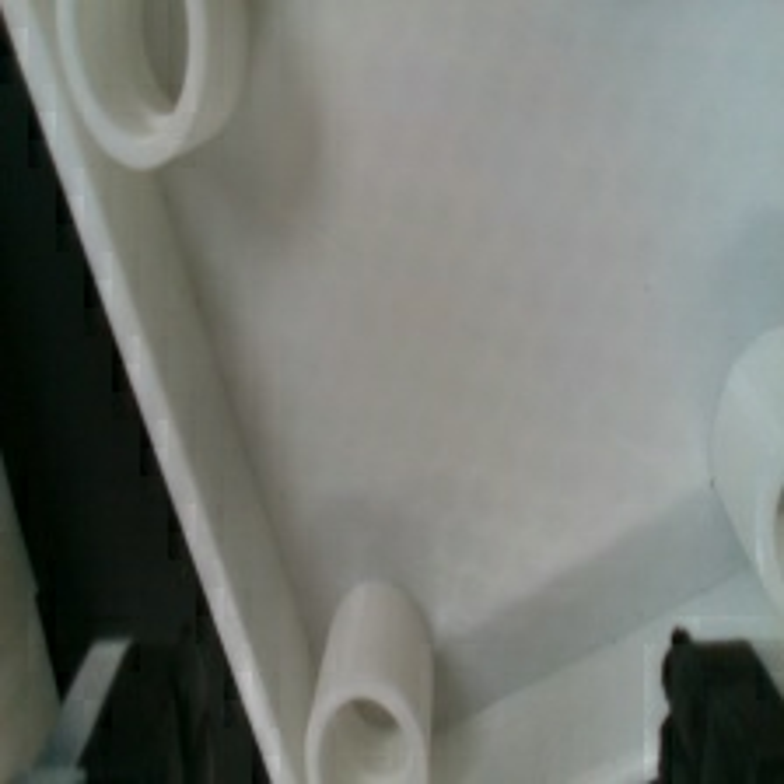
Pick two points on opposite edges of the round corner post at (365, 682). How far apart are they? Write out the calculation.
Physical span ≈ 3.1 cm
Opposite edges: (320, 682), (432, 682)
Span in the image = 432 − 320 = 112 px
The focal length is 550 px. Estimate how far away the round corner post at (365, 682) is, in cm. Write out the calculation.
Distance from the camera = focal length × physical span ÷ span in the image = 550 × 3.1 ÷ 112 = 15.2 cm
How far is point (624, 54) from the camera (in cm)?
13.2
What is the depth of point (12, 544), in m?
0.173
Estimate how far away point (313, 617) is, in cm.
16.7
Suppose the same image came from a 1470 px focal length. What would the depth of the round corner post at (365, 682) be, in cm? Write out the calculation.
Distance from the camera = focal length × physical span ÷ span in the image = 1470 × 3.1 ÷ 112 = 40.7 cm
